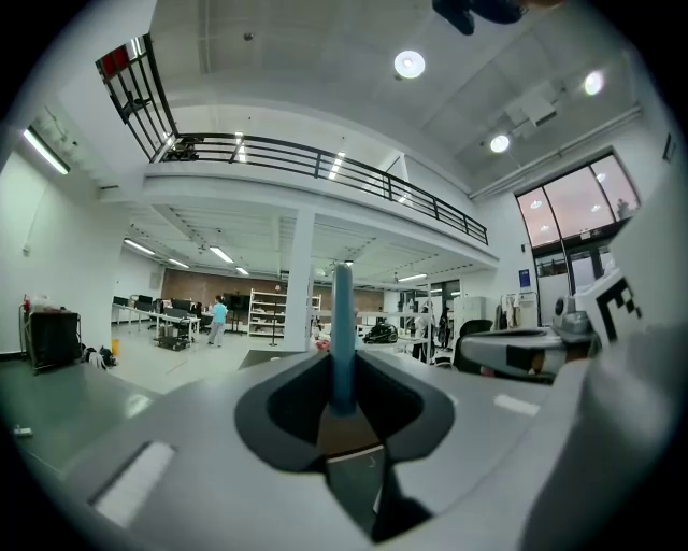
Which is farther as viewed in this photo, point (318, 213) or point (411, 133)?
point (411, 133)

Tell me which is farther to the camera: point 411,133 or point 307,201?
point 411,133

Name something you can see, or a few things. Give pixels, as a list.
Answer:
- utility knife (341,322)

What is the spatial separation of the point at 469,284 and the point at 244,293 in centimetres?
792.4

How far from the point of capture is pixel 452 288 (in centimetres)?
513.1

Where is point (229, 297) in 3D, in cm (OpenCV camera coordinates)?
(-424.4, 85.4, 537.6)

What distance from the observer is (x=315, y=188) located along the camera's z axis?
1.79 metres

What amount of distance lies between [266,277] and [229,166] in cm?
487.0

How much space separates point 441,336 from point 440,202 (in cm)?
432.4

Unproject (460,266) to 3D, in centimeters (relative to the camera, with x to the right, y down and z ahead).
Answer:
(375.6, -27.3, 447.5)

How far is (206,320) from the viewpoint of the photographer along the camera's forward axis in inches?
189.57

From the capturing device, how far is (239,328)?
5362mm

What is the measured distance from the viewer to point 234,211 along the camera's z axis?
7.089 feet

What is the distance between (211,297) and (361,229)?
20.004 feet

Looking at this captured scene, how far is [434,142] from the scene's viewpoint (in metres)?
3.40

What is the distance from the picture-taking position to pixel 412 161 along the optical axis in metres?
3.39

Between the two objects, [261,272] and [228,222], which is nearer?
[228,222]

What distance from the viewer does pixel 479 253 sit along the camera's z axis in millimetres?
3218
